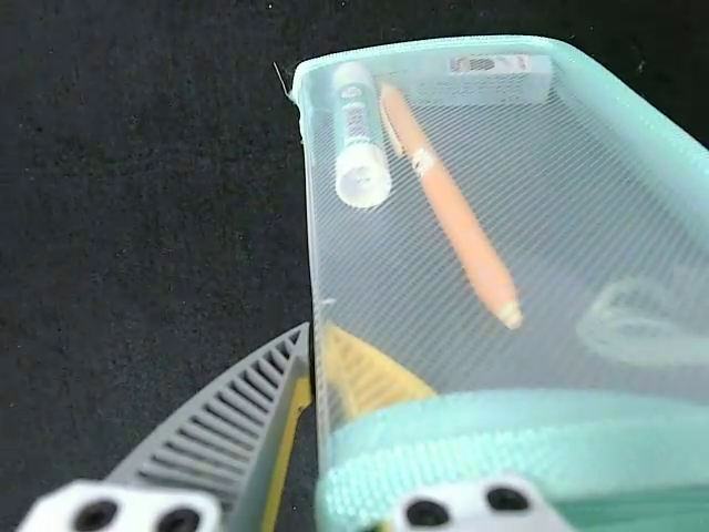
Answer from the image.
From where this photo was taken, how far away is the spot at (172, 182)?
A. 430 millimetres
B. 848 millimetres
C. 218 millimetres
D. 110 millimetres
C

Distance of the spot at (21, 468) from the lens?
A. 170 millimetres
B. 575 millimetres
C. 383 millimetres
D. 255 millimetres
D

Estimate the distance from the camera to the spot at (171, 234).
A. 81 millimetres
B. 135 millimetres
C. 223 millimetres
C

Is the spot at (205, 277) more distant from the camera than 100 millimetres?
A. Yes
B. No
A

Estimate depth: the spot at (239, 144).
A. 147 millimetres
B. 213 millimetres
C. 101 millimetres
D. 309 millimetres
B

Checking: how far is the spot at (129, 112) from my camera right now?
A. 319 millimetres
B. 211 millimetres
B

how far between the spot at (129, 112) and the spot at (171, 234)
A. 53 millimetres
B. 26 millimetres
A

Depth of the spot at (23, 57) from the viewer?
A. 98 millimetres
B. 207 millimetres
B

